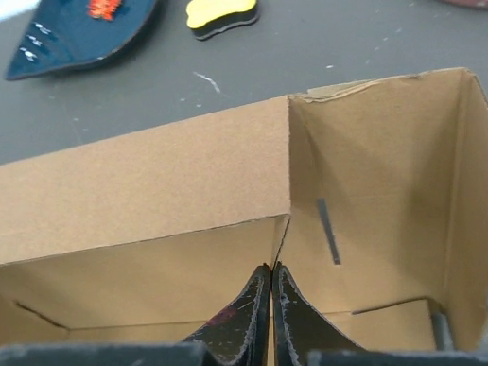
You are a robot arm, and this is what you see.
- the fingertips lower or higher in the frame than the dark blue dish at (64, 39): Lower
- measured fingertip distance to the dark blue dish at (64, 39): 0.436 m
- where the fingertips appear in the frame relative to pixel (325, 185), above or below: Below
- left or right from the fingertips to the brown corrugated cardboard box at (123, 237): Left
